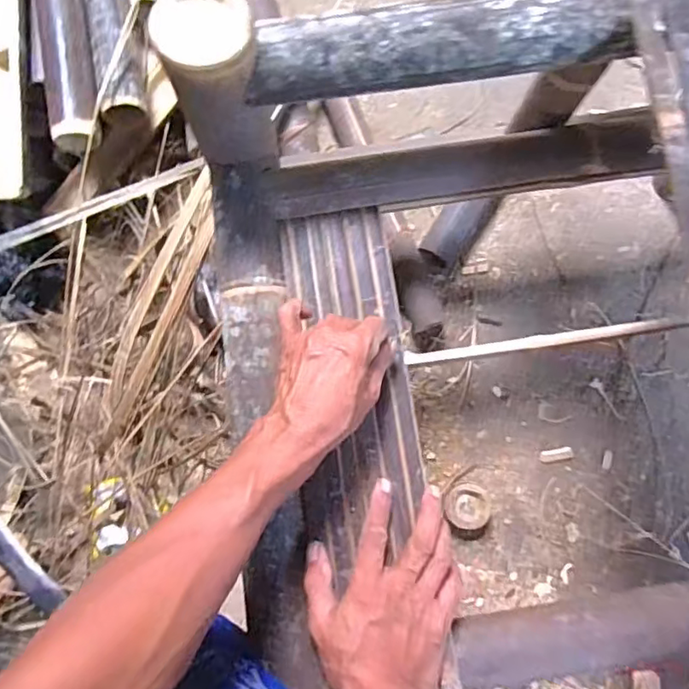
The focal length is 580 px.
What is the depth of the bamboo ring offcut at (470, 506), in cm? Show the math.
Edge pixels: (467, 482), (467, 537)
Real size ≈ 7.9 cm
Size in the image = 537 − 482 = 55 px
Distance from the camera = focal length × real size ÷ size in the image = 580 × 7.9 ÷ 55 = 83.3 cm
